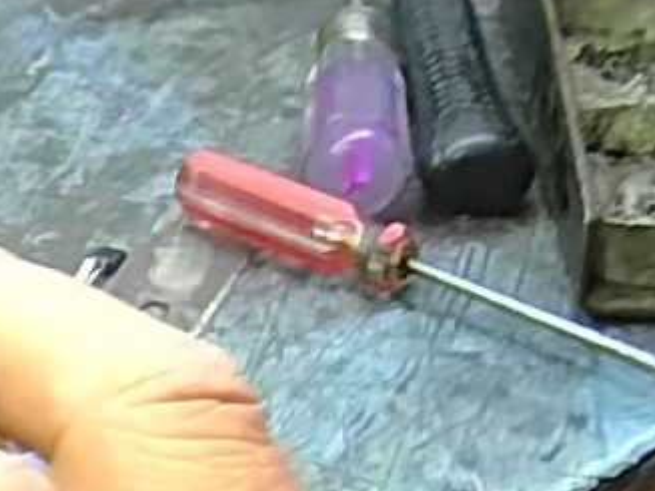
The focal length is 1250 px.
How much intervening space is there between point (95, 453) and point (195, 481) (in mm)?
11

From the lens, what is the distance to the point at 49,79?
342 millimetres

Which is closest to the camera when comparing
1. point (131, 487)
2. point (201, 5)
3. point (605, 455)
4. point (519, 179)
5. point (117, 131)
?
point (131, 487)

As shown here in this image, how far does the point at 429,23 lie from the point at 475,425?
13.6 cm

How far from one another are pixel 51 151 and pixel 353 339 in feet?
0.36

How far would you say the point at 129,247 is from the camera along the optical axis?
0.27 meters

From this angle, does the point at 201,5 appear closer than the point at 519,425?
No

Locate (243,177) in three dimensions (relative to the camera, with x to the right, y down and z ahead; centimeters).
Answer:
(-1.8, -1.4, 26.6)

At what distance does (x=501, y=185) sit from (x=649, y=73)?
65mm

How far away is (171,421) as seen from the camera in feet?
0.41

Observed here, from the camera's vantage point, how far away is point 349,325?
0.798 feet

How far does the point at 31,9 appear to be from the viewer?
386 millimetres

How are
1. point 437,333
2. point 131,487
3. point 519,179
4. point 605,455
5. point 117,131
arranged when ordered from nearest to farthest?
point 131,487
point 605,455
point 437,333
point 519,179
point 117,131

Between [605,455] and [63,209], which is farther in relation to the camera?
[63,209]

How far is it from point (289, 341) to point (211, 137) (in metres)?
0.09

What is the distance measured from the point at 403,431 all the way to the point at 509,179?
7.8 centimetres

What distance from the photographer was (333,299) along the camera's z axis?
251mm

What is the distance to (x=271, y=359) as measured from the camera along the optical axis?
0.23 m

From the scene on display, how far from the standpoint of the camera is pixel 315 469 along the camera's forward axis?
20.8cm

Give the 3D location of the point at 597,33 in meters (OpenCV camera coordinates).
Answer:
(0.070, -0.055, 0.329)

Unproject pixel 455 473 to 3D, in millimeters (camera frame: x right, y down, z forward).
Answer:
(21, 37, 207)

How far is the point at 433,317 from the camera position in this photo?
0.24m

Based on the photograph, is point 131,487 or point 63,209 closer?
point 131,487
